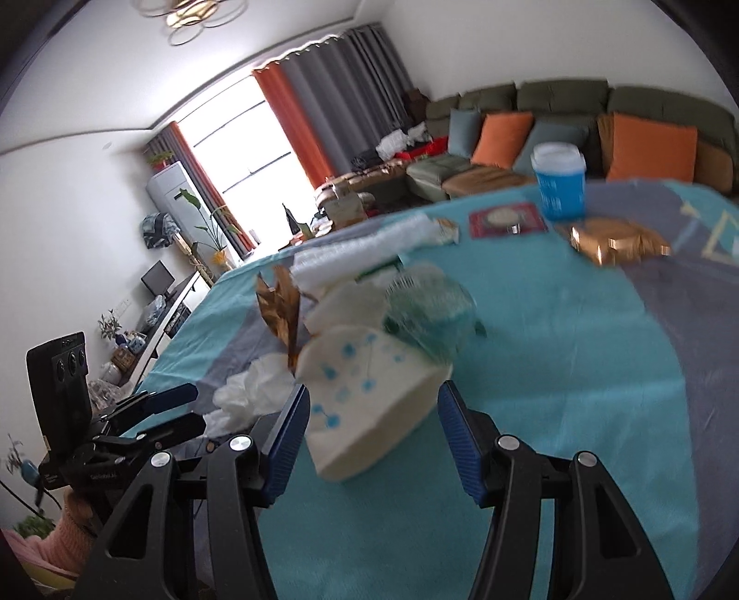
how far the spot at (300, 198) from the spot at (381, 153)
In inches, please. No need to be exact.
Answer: Approximately 52 inches.
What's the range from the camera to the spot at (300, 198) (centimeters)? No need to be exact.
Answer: Estimated at 327 centimeters.
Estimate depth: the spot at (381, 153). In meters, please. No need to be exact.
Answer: That's 2.38 meters.
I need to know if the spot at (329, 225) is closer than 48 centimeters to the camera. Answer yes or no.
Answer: No
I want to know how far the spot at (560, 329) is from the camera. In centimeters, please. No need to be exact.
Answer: Approximately 15 centimeters.
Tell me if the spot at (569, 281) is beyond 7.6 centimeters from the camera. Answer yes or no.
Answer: Yes
